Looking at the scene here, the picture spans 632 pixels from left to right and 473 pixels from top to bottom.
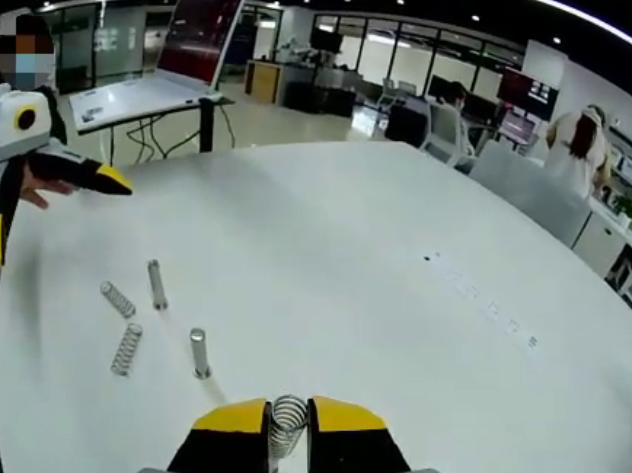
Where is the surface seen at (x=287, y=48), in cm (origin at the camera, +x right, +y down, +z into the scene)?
(-42.1, -352.8, 500.6)

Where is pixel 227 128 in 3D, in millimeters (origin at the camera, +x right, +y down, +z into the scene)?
(-1018, -1311, 3445)

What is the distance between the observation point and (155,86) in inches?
21.15

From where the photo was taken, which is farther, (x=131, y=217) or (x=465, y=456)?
(x=131, y=217)

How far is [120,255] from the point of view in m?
0.330

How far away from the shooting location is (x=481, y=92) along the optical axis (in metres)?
4.737

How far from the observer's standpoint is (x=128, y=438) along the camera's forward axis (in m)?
0.165

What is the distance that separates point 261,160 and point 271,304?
41.9 cm

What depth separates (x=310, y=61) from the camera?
16.184 ft

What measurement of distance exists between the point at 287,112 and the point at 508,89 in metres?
3.282

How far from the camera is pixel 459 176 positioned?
0.932m

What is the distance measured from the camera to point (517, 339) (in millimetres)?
351

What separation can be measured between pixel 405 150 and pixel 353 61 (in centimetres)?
585.9

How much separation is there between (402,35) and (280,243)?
646.1cm

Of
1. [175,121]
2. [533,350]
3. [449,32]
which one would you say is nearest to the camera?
[533,350]

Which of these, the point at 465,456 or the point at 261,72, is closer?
the point at 465,456

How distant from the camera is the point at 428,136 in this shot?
264.8cm
